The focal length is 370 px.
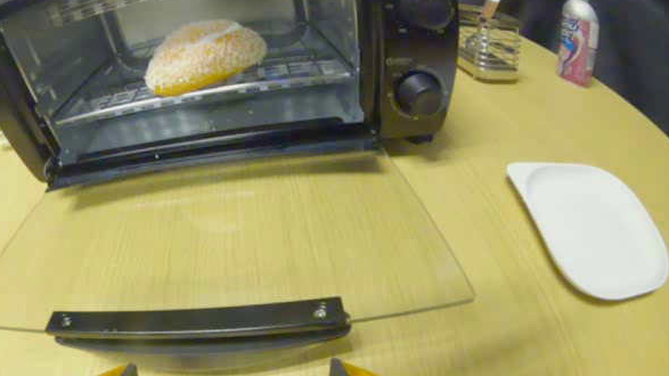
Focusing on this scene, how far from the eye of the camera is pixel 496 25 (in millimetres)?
422

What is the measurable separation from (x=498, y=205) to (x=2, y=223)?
0.417m

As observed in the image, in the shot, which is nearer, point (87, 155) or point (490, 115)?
point (87, 155)

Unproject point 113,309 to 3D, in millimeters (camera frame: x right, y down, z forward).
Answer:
(-128, 82, 181)

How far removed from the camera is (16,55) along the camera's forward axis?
18.5cm

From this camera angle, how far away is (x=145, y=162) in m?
0.267

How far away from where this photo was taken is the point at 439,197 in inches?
10.78

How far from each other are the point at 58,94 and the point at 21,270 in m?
0.177

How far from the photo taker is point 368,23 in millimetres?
231

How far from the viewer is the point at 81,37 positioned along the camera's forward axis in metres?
0.284

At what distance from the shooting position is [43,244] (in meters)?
0.214

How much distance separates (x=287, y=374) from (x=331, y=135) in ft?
0.642

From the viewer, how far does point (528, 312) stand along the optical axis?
0.658ft

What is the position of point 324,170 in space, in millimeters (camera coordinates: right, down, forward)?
(-7, -16, 288)

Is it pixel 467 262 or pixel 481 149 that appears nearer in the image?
pixel 467 262

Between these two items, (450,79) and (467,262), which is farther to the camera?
(450,79)

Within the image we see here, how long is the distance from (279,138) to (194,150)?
0.067 metres
